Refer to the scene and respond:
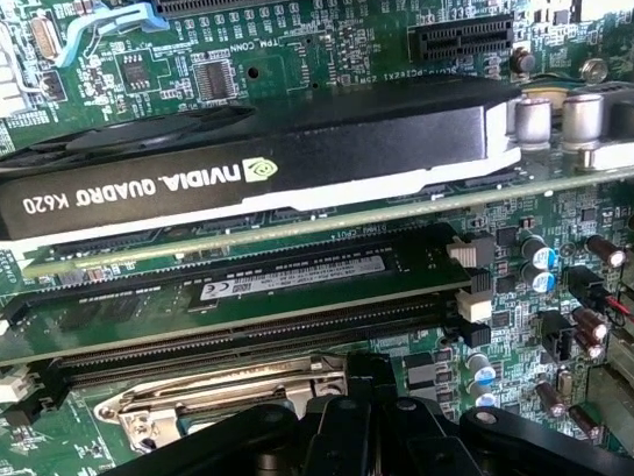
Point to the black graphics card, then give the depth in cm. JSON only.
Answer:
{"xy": [253, 170], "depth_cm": 6.5}

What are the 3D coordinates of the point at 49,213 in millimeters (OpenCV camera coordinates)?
(-38, -4, 66)

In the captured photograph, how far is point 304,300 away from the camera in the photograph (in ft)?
0.40

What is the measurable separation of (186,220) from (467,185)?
1.69 inches

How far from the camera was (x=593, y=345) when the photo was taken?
158mm

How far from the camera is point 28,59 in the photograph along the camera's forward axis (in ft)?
0.40

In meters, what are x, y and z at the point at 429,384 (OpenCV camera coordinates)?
(0.041, 0.054, 0.167)

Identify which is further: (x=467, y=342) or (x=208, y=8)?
(x=467, y=342)

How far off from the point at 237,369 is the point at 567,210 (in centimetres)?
12.5

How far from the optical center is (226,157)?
0.212 feet

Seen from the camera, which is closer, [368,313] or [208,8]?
[208,8]

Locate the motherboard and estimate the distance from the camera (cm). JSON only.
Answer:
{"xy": [311, 64], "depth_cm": 12.5}

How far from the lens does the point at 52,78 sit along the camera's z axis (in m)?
0.12

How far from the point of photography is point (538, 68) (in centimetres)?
12.9

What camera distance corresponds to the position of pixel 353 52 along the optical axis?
125mm

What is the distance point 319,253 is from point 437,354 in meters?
0.06

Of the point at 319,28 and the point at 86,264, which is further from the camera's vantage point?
the point at 319,28

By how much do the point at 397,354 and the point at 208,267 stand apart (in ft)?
0.25

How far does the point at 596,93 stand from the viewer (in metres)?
0.08

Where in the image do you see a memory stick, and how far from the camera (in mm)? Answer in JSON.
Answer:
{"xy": [299, 279], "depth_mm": 131}
